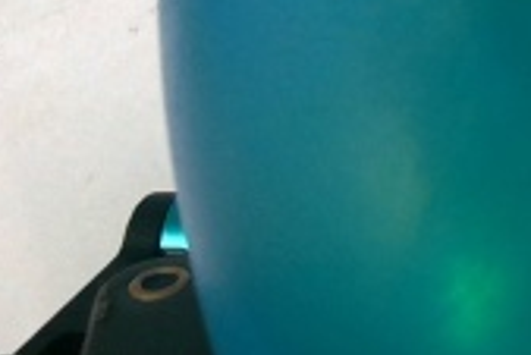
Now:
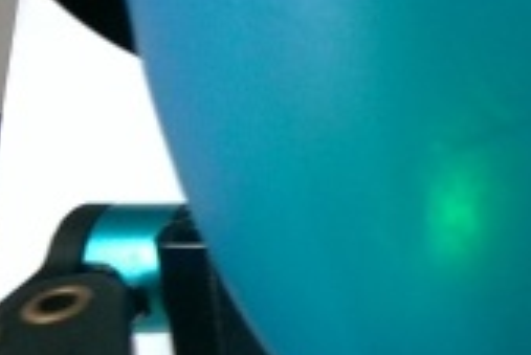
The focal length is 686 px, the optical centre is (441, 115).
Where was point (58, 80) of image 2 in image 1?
out of view
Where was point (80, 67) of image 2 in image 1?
out of view
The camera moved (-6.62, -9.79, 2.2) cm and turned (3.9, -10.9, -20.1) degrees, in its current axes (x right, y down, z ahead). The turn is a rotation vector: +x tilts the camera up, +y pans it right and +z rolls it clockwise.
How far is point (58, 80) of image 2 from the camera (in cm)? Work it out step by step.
In image 1: out of view, so can't triangulate
Estimated depth ~ 27.5 cm
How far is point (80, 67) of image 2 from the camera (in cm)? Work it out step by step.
In image 1: out of view, so can't triangulate
Estimated depth ~ 27.7 cm
